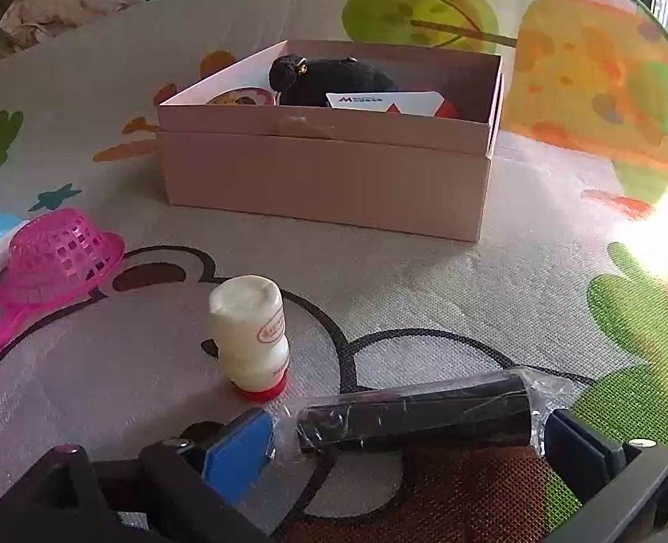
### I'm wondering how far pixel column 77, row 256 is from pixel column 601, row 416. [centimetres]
25.5 centimetres

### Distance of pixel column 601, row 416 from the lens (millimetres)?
165 millimetres

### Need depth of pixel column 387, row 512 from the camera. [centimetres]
14.4 centimetres

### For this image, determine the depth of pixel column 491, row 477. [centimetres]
14.9 centimetres

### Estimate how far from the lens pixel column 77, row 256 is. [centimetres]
23.6 centimetres

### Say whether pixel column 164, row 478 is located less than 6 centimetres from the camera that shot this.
no

